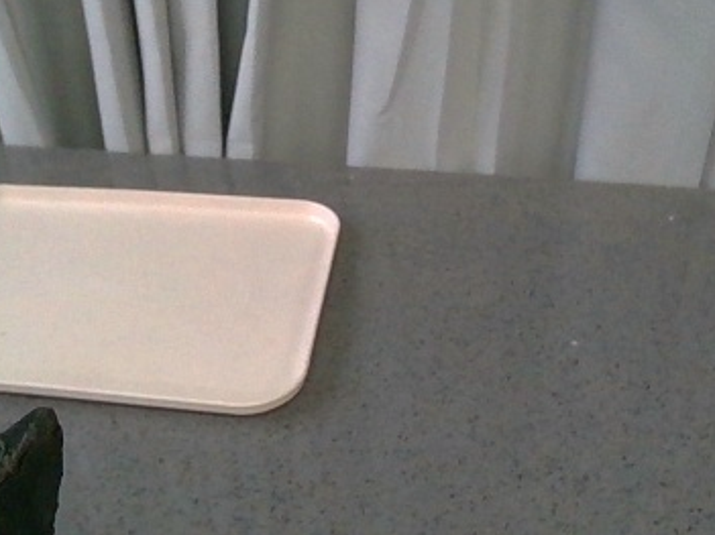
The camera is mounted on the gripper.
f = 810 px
Prompt: distance from camera to the plate @ (90, 293)? Answer in inches.
Response: 21.3 inches.

Prompt: Range to the spot at pixel (638, 350)? Answer in inches.
Response: 19.7 inches.

Prompt: how far away is the spot at pixel (161, 515) from the camera in this shot
Answer in inches.
Response: 15.4 inches.

Prompt: Give an estimate of the distance between the spot at pixel (713, 275) and the plate @ (90, 293). Answer in inches.
Response: 16.9 inches.

Prompt: Depth estimate for the spot at pixel (17, 279), please. Answer in inches.
Response: 21.8 inches.

Prompt: Is the spot at pixel (603, 269) nearer to the point the photo was taken from than the spot at pixel (335, 493)? Write 1 for yes and 0 for no.
Response: 0

Prompt: How far does the camera sit from the spot at pixel (671, 94)? Answer in inches.
Response: 24.3 inches.

Prompt: Can you tell how far the spot at pixel (713, 275) is from the camera? Answer in inches.
Response: 22.5 inches.

